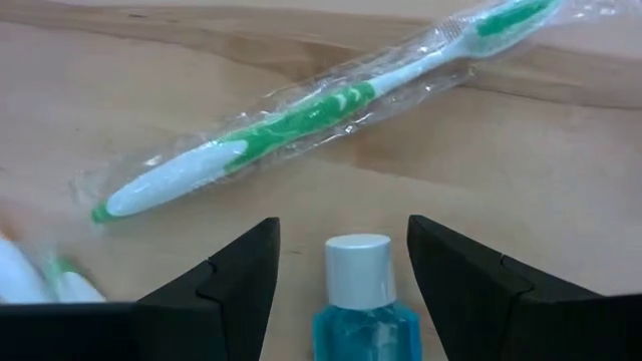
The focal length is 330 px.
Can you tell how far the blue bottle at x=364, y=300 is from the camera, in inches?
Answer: Approx. 4.0 in.
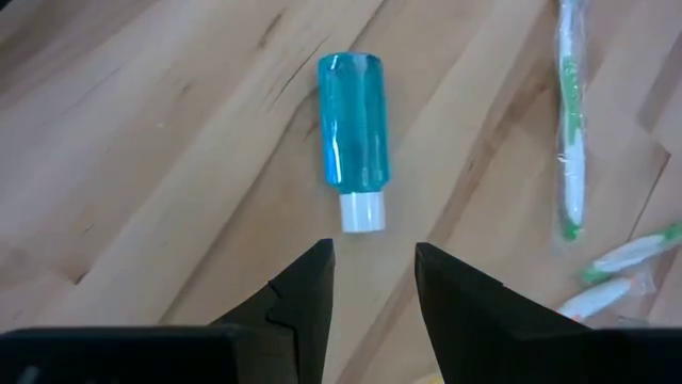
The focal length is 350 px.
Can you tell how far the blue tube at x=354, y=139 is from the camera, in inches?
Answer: Approx. 6.8 in.
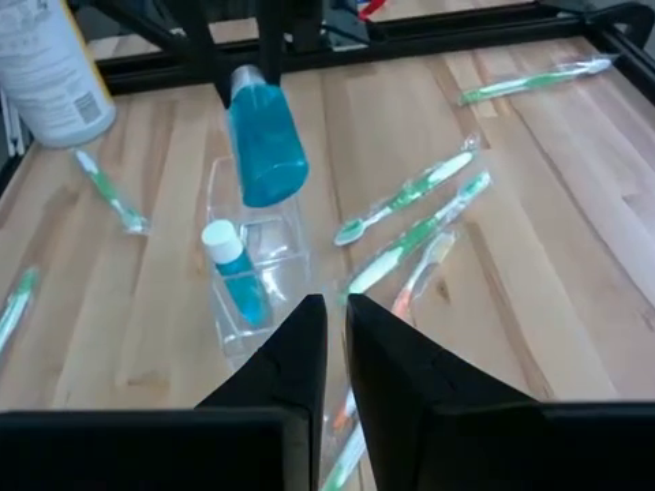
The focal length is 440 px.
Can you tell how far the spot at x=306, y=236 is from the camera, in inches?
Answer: Approx. 16.0 in.
